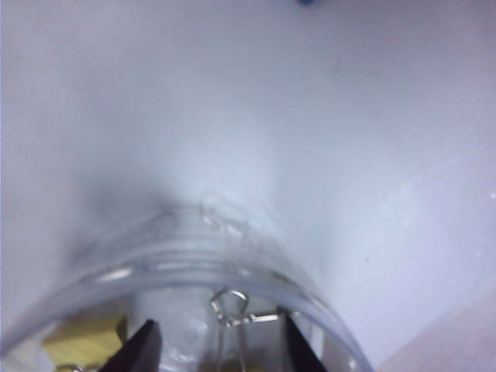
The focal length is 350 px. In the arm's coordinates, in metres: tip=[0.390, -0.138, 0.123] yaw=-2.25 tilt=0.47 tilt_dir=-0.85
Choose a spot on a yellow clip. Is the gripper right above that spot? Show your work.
Yellow clip: at (78, 337)
Where the gripper would land: (221, 285)
Error right in the picture ≈ -0.045 m
Error up in the picture ≈ -0.012 m
Picture right, in the arm's axes = (cos(yaw), sin(yaw)) = (cos(-2.25), sin(-2.25)) = (-0.628, -0.778)
Picture up, in the arm's axes = (-sin(yaw), cos(yaw)) = (0.778, -0.628)
Move = error right · picture right + error up · picture up = -0.045 · (-0.628, -0.778) + (-0.012) · (0.778, -0.628) = (0.019, 0.043) m
New position = tip + move = (0.390, -0.138) + (0.019, 0.043) = (0.409, -0.095) m
Distance to move = √(0.019² + 0.043²) = 0.047 m
Lined up (within 0.02 m)? 0.047 ≥ 0.02, so no
